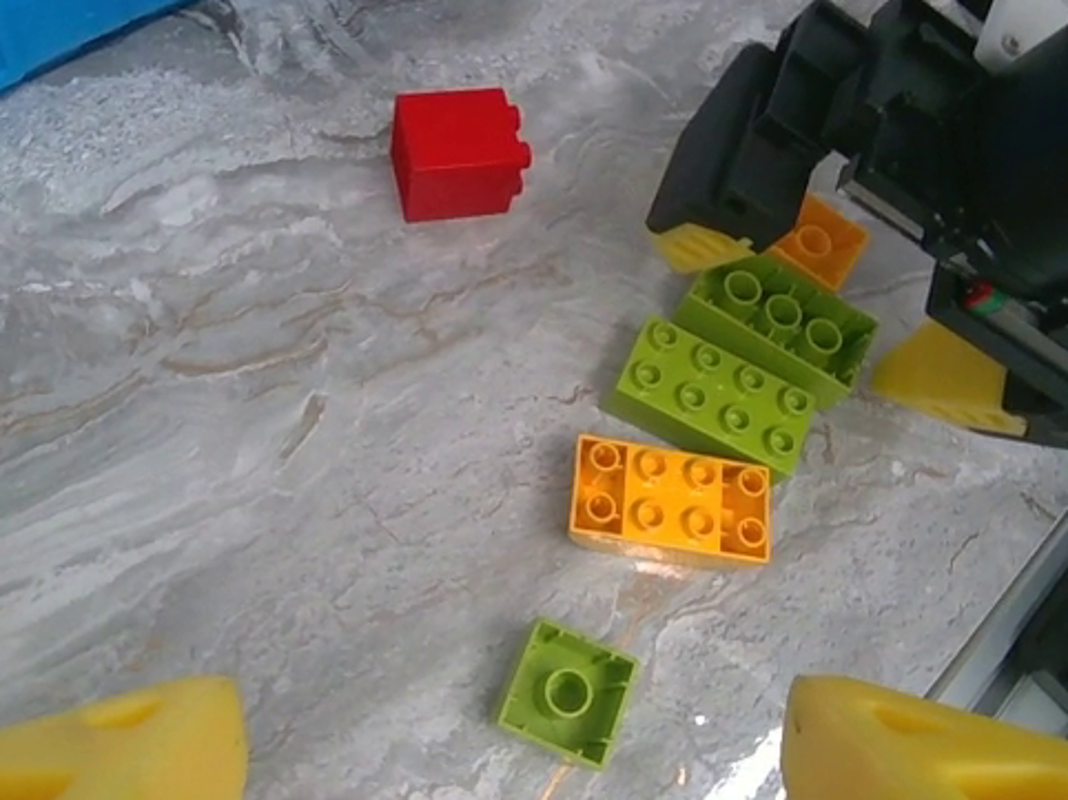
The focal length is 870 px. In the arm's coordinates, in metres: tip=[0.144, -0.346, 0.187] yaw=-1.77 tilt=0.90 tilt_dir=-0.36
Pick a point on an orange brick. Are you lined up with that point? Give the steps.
Orange brick: pixel (672, 501)
Going straight down, the gripper lands at: (398, 771)
Offset right in the picture ~ 0.079 m
Offset up in the picture ~ 0.076 m
Picture right, in the arm's axes = (cos(yaw), sin(yaw)) = (cos(-1.77), sin(-1.77)) = (-0.198, -0.980)
Picture up, in the arm's axes = (-sin(yaw), cos(yaw)) = (0.980, -0.198)
Move = offset right * picture right + offset up * picture up = 0.079 * (-0.198, -0.980) + 0.076 * (0.980, -0.198) = (0.059, -0.092) m
New position = tip + move = (0.144, -0.346) + (0.059, -0.092) = (0.203, -0.438) m
Length of the move = sqrt(0.059**2 + (-0.092)**2) = 0.109 m
Lined up (within 0.02 m)? 0.109 >= 0.02, so no
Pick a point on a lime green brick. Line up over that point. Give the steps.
Lime green brick: pixel (719, 395)
Going straight down, the gripper lands at: (398, 771)
Offset right in the picture ~ 0.097 m
Offset up in the picture ~ 0.112 m
Picture right, in the arm's axes = (cos(yaw), sin(yaw)) = (cos(-1.77), sin(-1.77)) = (-0.198, -0.980)
Picture up, in the arm's axes = (-sin(yaw), cos(yaw)) = (0.980, -0.198)
Move = offset right * picture right + offset up * picture up = 0.097 * (-0.198, -0.980) + 0.112 * (0.980, -0.198) = (0.091, -0.117) m
New position = tip + move = (0.144, -0.346) + (0.091, -0.117) = (0.235, -0.463) m
Length of the move = sqrt(0.091**2 + (-0.117)**2) = 0.148 m
Lined up before moving (within 0.02 m)? 0.148 >= 0.02, so no
